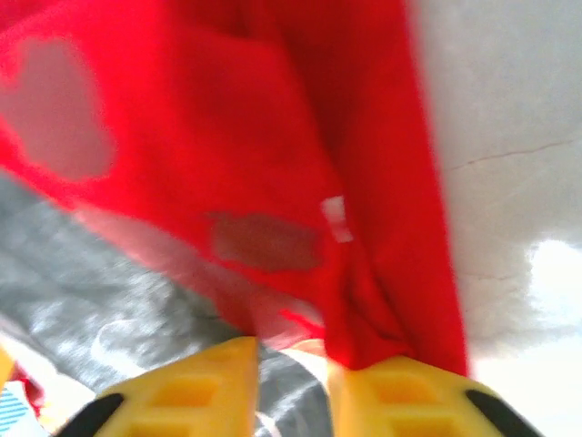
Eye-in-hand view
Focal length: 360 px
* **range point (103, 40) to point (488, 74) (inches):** 2.6
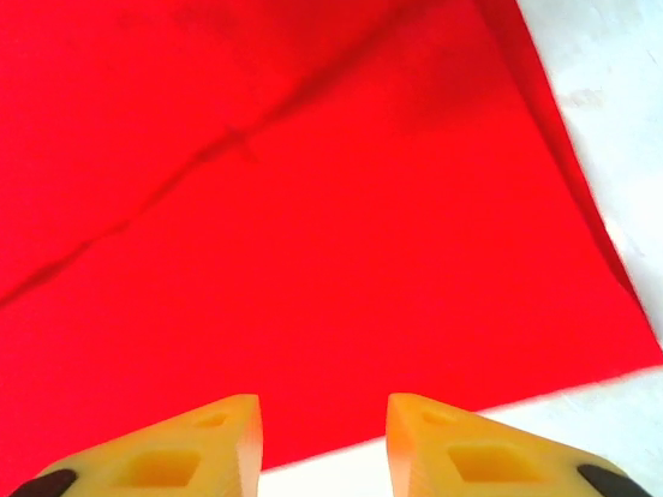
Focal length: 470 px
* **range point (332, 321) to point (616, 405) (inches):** 4.1
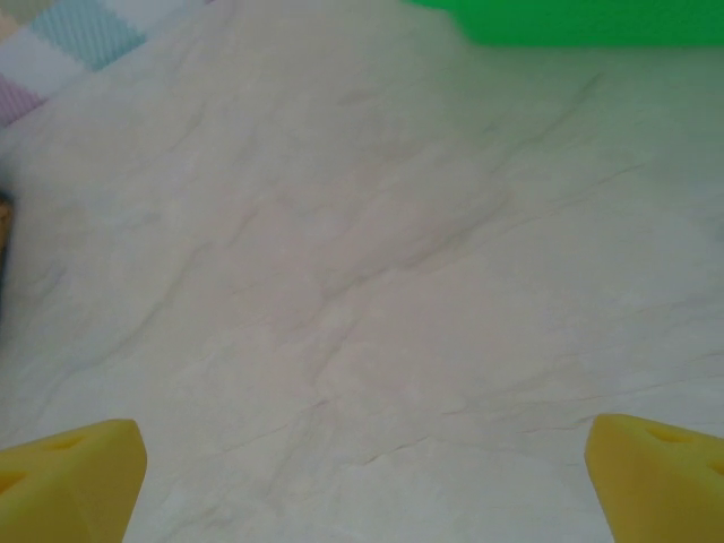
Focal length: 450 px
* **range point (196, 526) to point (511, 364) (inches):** 11.2
